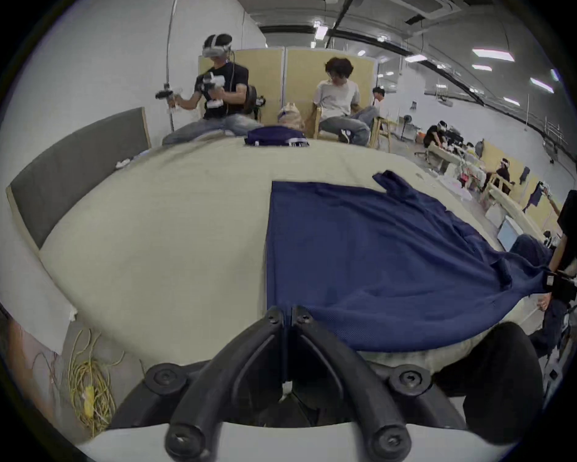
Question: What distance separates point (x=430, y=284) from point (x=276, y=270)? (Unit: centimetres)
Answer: around 27.9 cm

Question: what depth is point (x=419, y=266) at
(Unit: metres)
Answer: around 0.270 m

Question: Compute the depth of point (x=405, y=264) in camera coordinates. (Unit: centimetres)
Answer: around 27.4 cm

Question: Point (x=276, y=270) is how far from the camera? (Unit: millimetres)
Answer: around 264 mm

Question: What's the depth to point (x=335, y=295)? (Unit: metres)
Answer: around 0.233 m

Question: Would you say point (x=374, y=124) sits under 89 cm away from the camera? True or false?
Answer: false

